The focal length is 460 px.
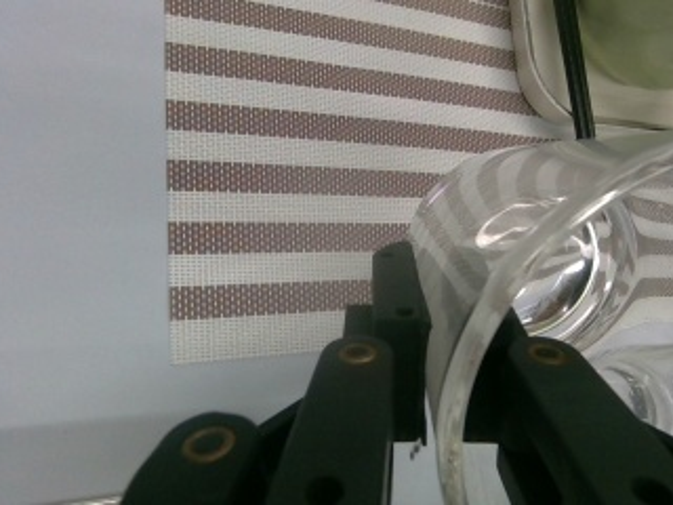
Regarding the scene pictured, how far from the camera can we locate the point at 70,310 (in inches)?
5.98

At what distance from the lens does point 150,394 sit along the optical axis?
15.4 centimetres

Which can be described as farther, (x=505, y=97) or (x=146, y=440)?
(x=505, y=97)

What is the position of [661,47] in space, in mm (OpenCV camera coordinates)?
(140, -88, 183)

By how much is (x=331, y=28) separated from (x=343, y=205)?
7.7 centimetres

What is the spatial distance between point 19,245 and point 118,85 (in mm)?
63

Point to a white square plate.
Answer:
(634,104)

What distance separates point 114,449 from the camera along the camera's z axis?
14.9 cm

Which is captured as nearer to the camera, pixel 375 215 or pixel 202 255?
pixel 202 255

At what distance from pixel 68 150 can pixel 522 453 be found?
0.162 metres

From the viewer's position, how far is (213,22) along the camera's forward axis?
0.180m

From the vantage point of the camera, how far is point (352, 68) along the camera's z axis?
0.636ft

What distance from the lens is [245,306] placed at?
0.166 metres

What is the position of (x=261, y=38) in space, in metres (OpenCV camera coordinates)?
(-0.029, -0.085, 0.185)

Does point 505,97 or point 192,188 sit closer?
point 192,188

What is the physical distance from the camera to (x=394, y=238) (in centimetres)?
18.7

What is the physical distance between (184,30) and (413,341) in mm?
156

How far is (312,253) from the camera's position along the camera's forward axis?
0.176m
